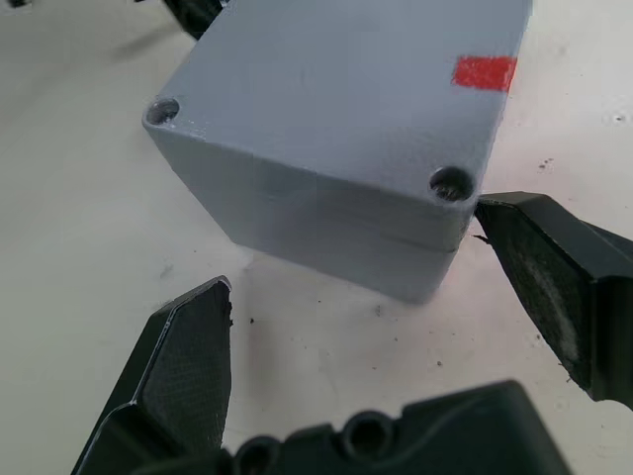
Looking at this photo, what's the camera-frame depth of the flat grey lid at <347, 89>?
8.4 cm
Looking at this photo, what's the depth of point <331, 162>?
7.5 cm
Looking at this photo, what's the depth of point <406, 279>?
9.7 cm
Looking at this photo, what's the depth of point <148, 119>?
8.5 cm
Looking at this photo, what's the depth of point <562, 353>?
7.3 cm
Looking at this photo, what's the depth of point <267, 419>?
10.9 cm
